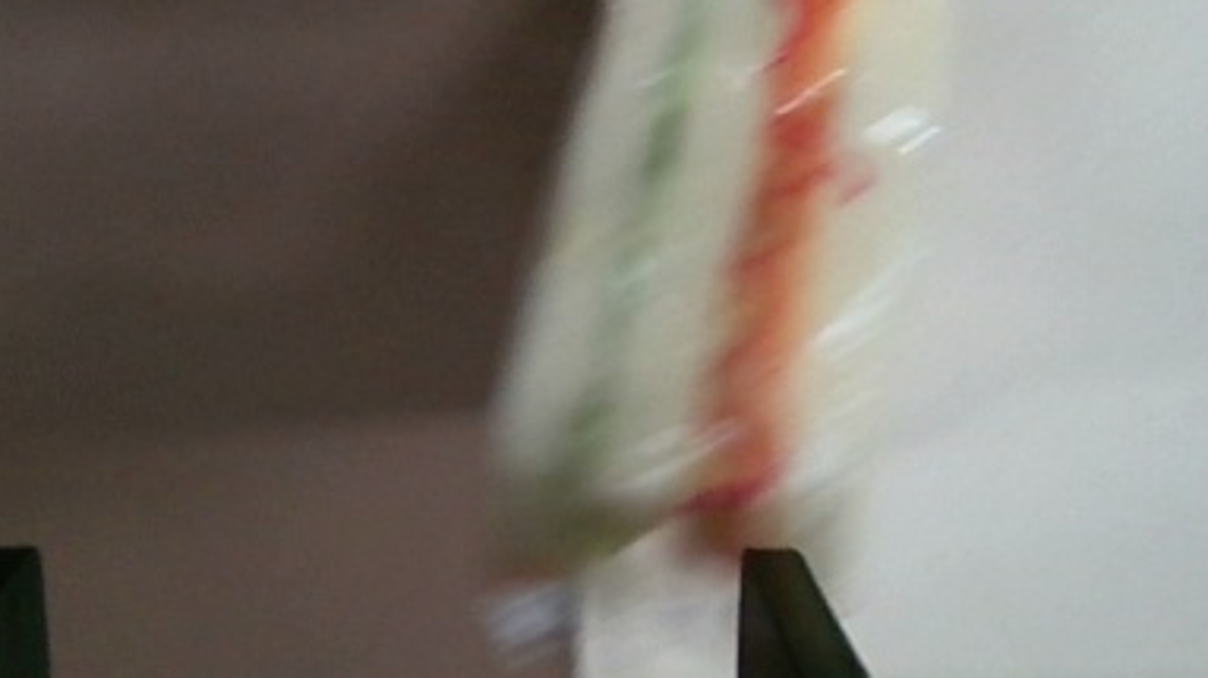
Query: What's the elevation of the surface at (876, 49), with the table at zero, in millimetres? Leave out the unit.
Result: 79
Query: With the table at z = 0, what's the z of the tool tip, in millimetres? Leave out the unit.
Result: 103
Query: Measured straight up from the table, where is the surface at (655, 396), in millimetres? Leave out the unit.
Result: 107
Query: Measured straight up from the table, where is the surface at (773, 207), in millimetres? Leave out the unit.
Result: 93
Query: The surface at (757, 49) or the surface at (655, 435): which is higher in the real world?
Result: surface at (655, 435)
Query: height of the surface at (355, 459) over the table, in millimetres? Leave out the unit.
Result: 0
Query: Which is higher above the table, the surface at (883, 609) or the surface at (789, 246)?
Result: surface at (789, 246)
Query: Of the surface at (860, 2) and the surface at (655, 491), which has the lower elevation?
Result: surface at (860, 2)
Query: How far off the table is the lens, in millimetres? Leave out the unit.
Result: 239
